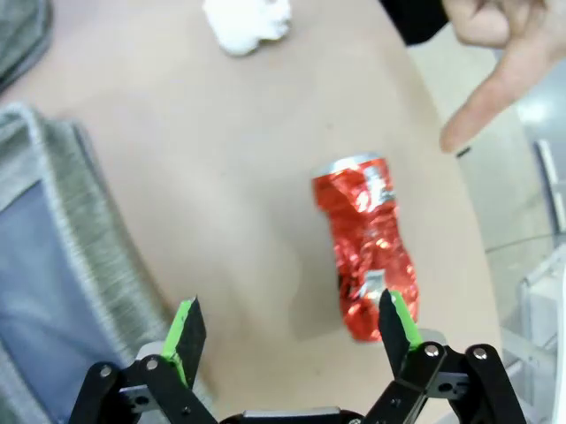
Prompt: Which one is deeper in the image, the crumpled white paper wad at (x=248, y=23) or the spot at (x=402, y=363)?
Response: crumpled white paper wad at (x=248, y=23)

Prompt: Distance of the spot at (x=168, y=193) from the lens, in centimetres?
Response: 22.6

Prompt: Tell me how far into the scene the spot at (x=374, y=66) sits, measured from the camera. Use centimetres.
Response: 23.4

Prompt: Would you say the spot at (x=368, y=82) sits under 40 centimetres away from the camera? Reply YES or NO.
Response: YES.

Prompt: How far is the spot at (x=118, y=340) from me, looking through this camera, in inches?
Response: 6.2

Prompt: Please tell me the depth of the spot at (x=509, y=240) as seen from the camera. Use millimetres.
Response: 1195

